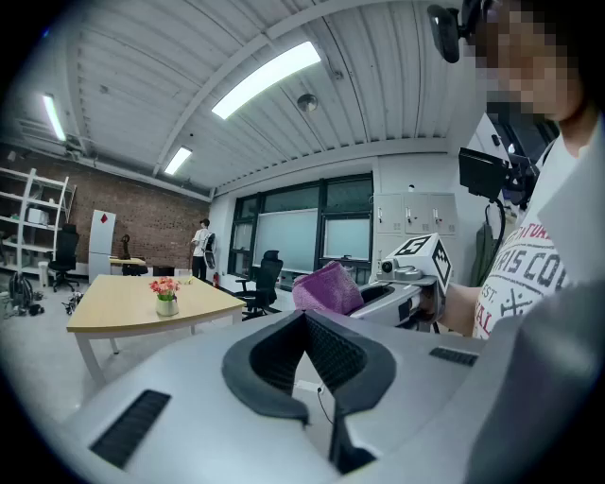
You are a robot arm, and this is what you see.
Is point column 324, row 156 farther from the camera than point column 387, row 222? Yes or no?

yes

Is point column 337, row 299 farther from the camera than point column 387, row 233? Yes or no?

no

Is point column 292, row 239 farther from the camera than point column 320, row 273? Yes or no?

yes

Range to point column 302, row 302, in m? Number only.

0.14

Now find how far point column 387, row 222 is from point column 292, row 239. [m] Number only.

1.96

